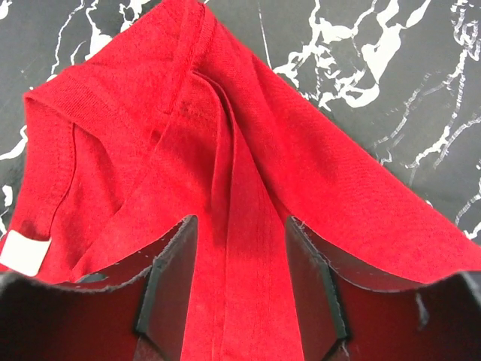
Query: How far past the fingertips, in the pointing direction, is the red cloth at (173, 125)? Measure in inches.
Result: 1.7 in.
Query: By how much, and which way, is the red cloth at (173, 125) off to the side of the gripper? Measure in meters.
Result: Left: 0.035 m.
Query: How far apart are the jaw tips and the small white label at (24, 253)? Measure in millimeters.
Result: 127 mm.
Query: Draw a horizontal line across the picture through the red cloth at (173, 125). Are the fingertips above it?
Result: No.
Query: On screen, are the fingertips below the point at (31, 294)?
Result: No.
